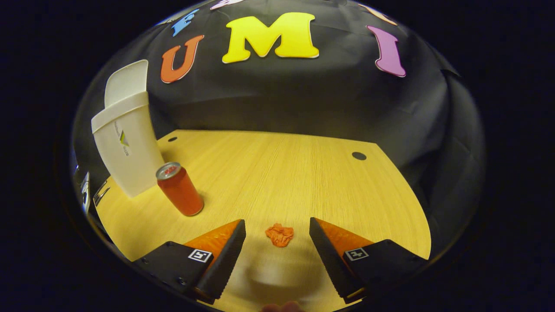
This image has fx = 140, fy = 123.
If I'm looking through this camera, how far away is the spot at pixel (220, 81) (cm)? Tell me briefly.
44.7 cm, roughly.
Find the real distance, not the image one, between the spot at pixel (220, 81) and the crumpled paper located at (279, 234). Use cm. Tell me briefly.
It's about 60.9 cm.
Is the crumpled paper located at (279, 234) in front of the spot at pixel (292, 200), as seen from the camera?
yes
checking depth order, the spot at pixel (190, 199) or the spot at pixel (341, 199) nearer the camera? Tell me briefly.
The spot at pixel (190, 199), by the look of it.
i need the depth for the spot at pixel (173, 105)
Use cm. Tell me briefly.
It's roughly 51.1 cm from the lens.
